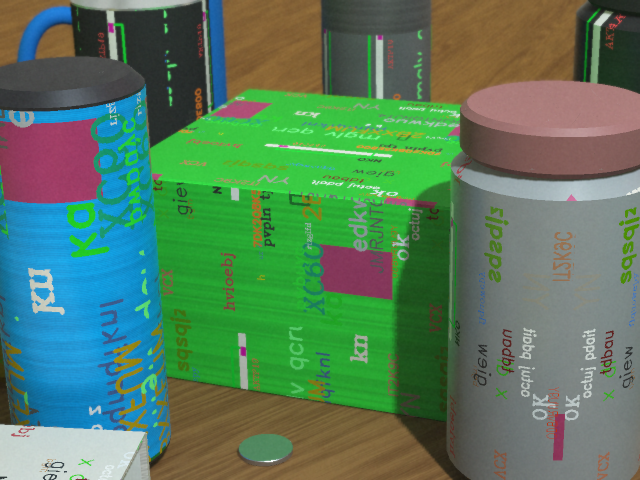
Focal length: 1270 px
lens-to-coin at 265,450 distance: 435mm
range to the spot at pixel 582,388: 381mm
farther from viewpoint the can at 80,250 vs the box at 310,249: the box
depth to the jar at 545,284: 369mm
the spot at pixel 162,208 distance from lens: 464mm
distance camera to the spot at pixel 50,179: 376mm
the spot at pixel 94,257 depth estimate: 388mm
